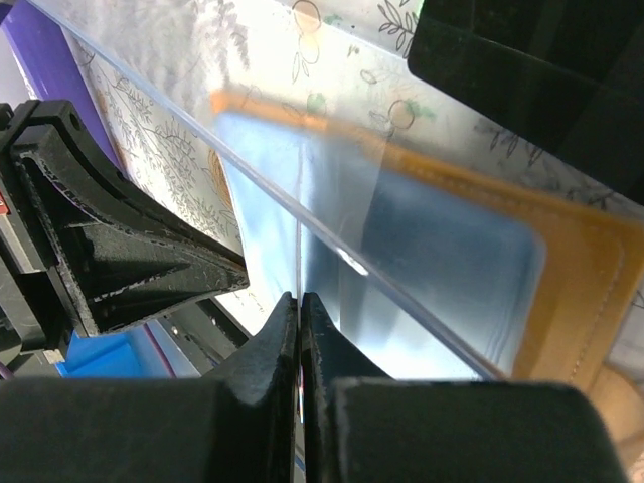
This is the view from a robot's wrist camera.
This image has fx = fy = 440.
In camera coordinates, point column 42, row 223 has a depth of 0.165 m.
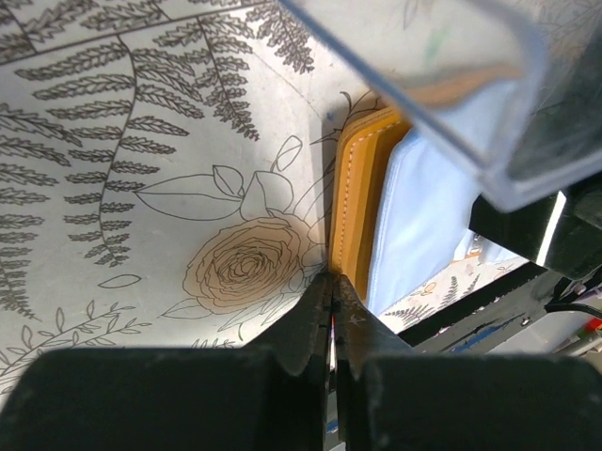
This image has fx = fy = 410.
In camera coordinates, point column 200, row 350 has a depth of 0.035 m.
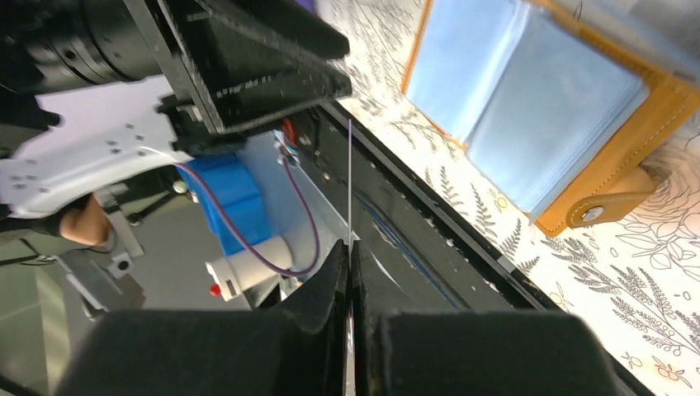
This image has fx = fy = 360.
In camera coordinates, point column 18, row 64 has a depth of 0.200 m.
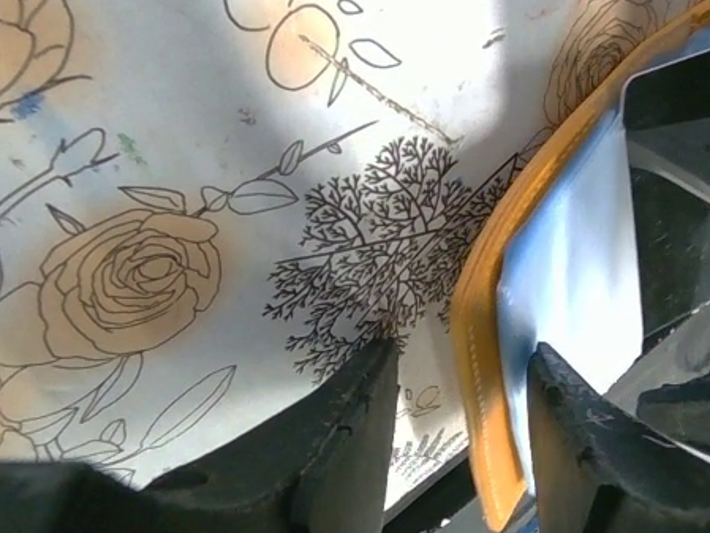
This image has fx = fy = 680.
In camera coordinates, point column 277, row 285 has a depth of 0.124 m.
